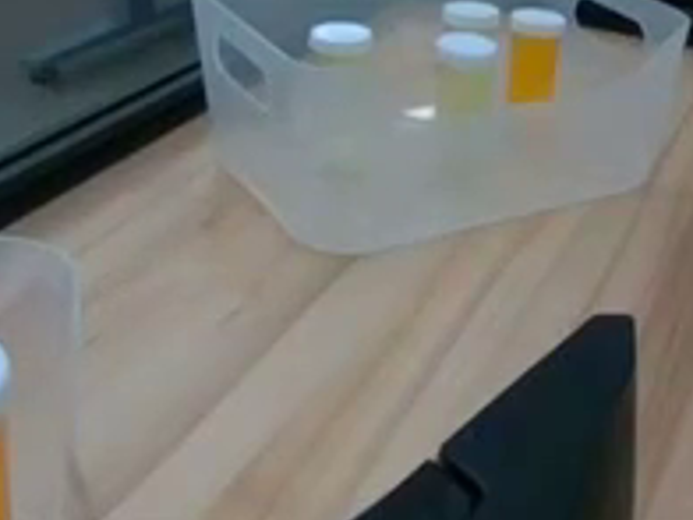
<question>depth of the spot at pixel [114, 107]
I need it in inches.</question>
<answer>Looks like 22.7 inches.</answer>
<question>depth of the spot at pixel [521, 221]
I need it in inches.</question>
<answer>Looks like 19.8 inches.</answer>
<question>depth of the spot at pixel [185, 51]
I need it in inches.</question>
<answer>Looks like 131.3 inches.</answer>
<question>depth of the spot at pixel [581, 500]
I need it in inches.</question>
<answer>Looks like 2.8 inches.</answer>
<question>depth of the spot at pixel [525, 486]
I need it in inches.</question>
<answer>Looks like 2.8 inches.</answer>
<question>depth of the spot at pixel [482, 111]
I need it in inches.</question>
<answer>Looks like 18.5 inches.</answer>
